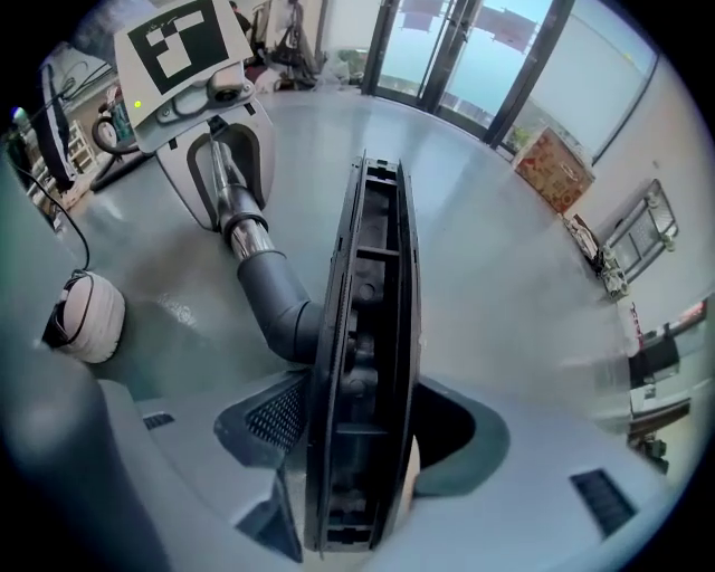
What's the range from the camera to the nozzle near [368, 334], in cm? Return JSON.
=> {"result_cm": 9.7}
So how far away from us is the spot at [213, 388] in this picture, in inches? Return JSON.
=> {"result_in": 3.8}
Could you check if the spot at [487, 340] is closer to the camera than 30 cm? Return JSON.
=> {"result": true}
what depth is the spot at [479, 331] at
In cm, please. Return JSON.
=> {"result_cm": 15.6}
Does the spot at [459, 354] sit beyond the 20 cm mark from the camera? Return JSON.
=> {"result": false}
